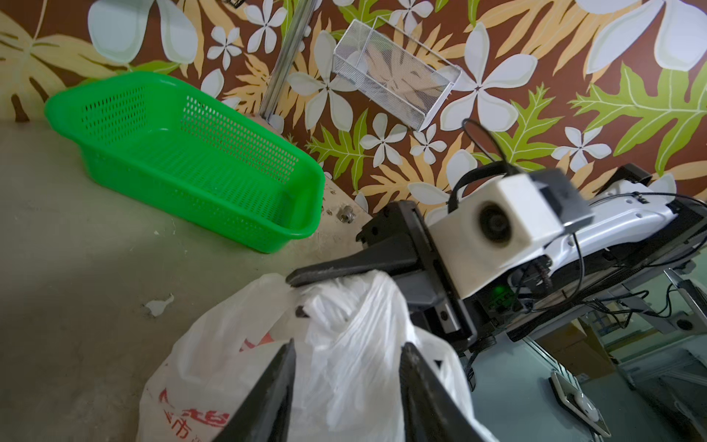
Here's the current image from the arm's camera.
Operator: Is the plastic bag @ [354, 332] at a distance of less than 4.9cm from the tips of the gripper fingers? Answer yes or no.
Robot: yes
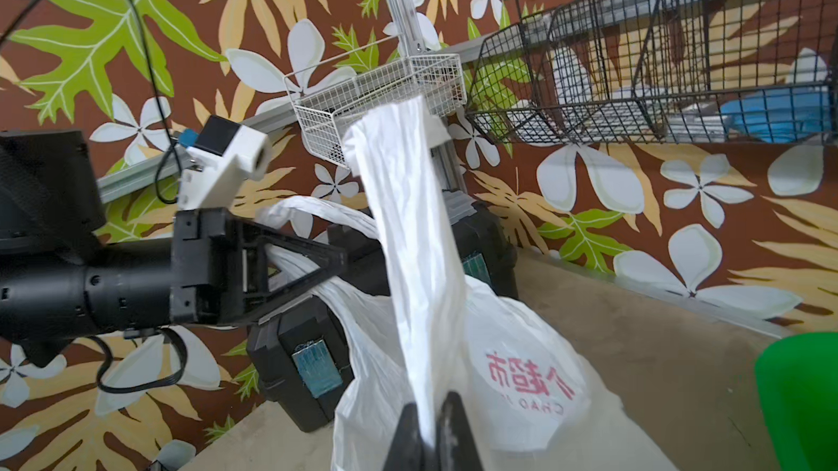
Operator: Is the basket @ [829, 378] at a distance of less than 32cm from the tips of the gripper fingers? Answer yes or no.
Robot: no
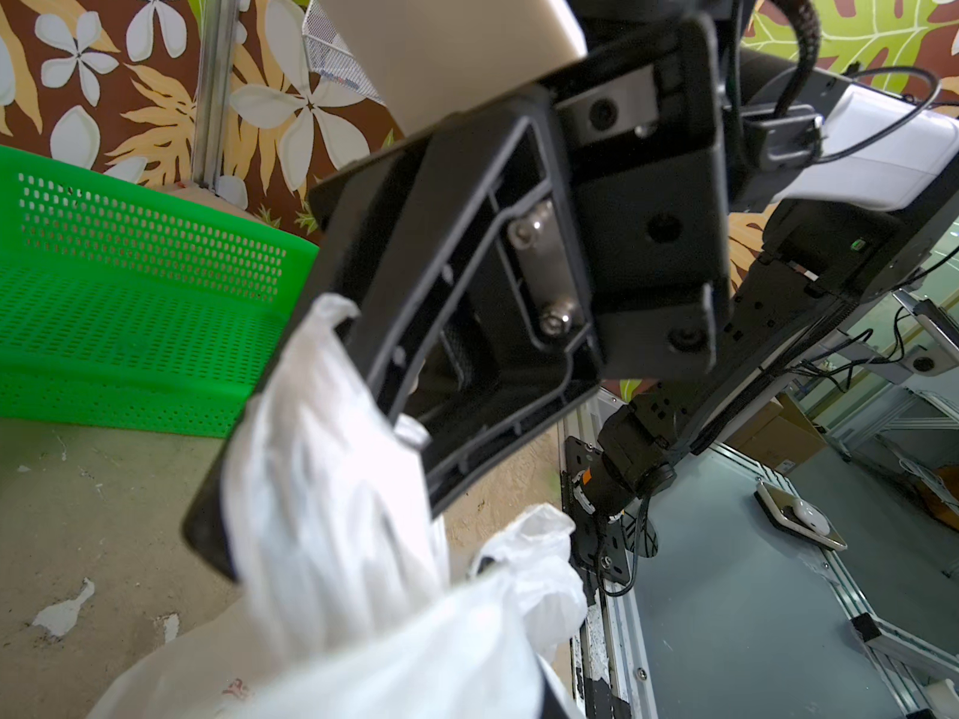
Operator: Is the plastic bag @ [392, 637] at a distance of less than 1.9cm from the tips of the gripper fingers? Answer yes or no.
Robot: no
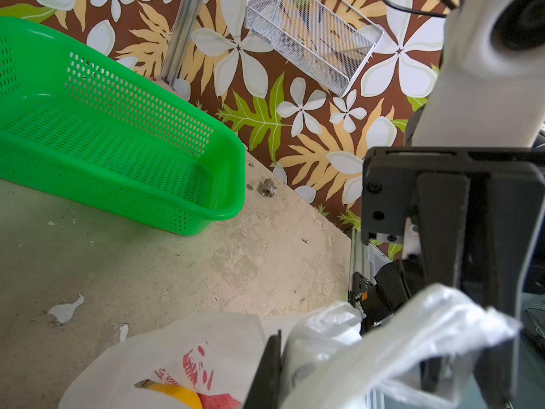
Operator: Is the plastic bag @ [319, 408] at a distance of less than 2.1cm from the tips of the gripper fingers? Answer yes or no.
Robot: no
